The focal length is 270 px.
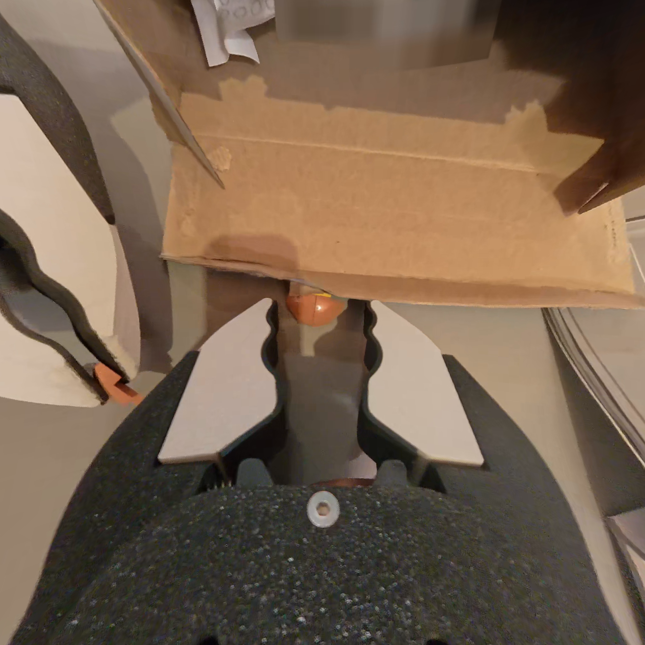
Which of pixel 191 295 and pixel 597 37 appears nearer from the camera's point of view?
pixel 191 295

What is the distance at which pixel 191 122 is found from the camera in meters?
0.151

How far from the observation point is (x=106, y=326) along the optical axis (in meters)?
0.088

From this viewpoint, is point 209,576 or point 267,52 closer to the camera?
point 209,576

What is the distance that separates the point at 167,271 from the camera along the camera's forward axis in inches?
5.74

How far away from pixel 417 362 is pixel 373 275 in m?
0.069

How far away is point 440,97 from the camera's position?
0.162 m

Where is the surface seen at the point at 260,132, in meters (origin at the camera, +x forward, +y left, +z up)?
(0.154, 0.035, 0.108)

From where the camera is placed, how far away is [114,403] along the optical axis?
0.452ft

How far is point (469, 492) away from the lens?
5.6cm

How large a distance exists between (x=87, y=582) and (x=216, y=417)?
0.109ft

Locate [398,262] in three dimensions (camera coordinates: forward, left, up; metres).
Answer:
(0.149, -0.042, 0.033)

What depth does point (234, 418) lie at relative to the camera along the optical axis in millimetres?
70

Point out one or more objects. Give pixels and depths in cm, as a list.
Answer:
- table (454, 331): 15.0 cm

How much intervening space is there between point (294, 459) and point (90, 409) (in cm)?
10.6

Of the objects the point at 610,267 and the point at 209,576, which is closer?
the point at 209,576

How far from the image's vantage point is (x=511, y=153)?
0.160 meters

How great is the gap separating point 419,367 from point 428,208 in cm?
10.8
